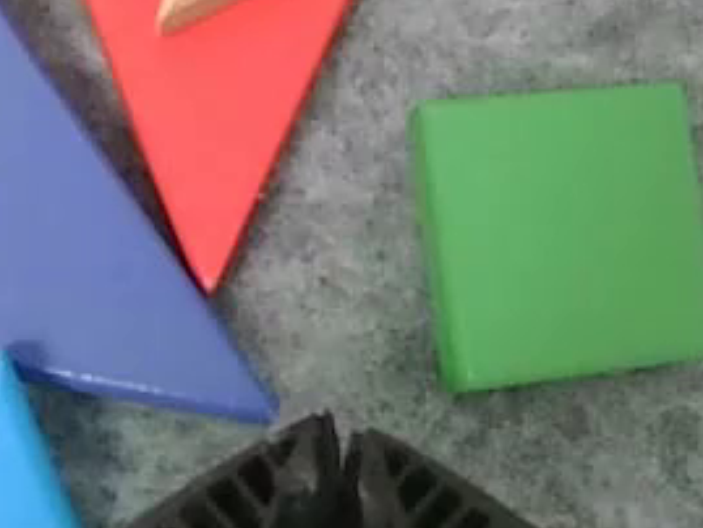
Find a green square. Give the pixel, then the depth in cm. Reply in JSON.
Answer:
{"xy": [563, 231], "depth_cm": 13.8}

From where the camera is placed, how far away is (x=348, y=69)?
0.147m

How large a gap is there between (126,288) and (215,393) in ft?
0.049

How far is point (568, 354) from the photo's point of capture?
0.448ft

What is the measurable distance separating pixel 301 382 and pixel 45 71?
0.151 ft

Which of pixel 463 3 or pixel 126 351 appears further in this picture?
pixel 463 3

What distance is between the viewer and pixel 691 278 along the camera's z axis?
14.0 cm

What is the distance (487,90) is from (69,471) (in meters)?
0.068

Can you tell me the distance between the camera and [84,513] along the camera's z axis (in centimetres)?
13.5

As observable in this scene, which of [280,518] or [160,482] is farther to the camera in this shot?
[160,482]

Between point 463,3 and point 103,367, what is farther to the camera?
point 463,3

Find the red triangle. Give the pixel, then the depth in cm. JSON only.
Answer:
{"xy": [226, 71], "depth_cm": 14.0}

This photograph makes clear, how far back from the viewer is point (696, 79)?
15.4 centimetres

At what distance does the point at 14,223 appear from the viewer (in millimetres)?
130

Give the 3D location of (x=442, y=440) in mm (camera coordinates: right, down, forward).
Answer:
(11, 21, 143)

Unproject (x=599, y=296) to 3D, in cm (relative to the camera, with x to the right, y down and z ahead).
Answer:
(2.9, 0.4, 13.8)

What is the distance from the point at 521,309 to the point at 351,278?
0.021 m

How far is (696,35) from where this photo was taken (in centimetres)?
15.5

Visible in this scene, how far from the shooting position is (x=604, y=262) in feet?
0.455
